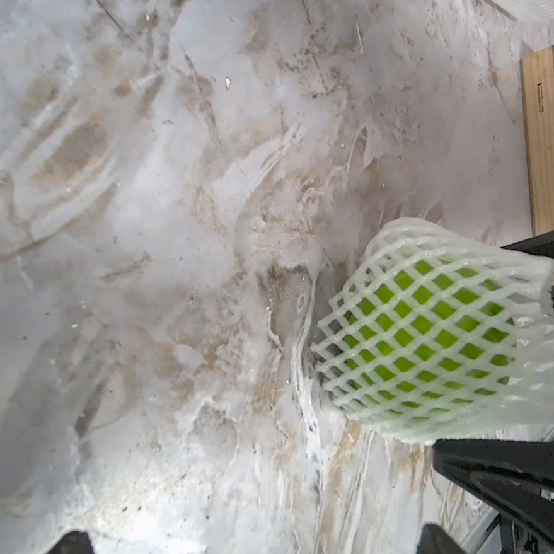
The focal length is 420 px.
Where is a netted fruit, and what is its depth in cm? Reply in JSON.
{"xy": [426, 335], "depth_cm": 16.4}
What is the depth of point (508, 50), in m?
0.40
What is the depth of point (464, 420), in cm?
17.0
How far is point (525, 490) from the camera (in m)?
0.14
